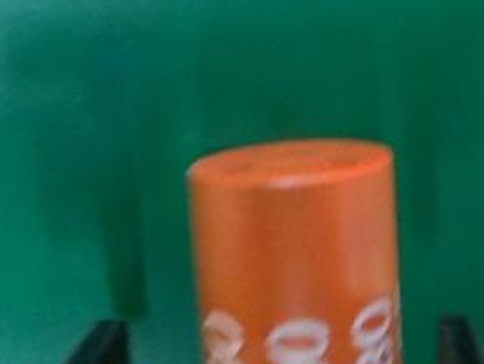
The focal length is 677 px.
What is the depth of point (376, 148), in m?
0.153
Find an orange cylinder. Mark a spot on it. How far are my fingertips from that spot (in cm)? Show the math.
Where the fingertips would meet: pixel (285, 344), depth: about 16.4 cm
Orange cylinder: pixel (291, 318), depth: about 12.5 cm
Ahead = object depth - fingertip depth = 12.5 - 16.4 = -3.9 cm
Right of the fingertips: about 0.4 cm
Down from the fingertips: about -2.0 cm
Total distance = sqrt(ahead^2 + right^2 + down^2) = sqrt((-3.9)^2 + 0.4^2 + (-2.0)^2) = 4.4 cm
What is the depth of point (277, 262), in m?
0.124
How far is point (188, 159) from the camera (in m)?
0.164
